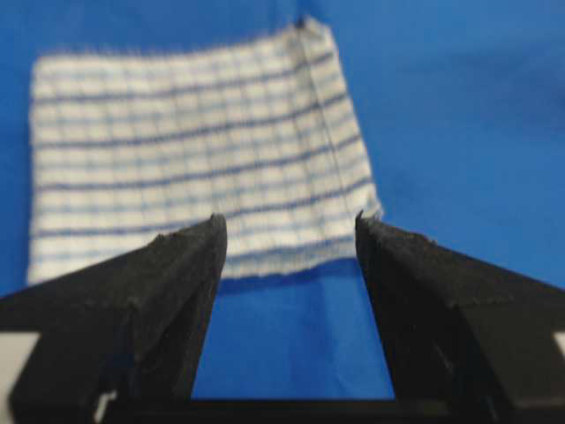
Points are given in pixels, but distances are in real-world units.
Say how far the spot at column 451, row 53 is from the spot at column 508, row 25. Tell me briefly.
Approximately 4.7cm.
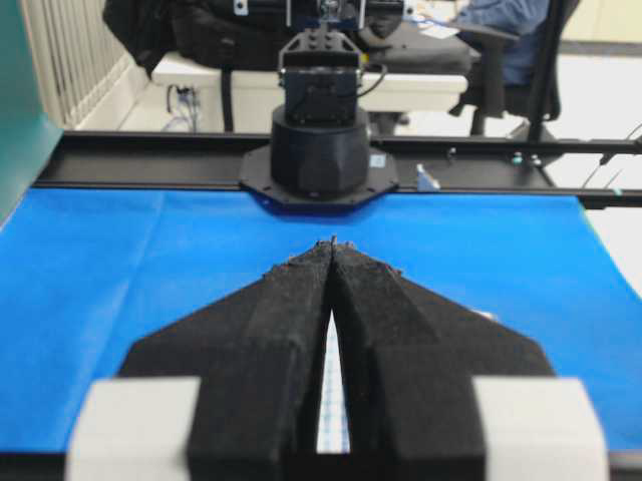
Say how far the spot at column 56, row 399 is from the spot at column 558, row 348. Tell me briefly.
Approximately 45.5cm.
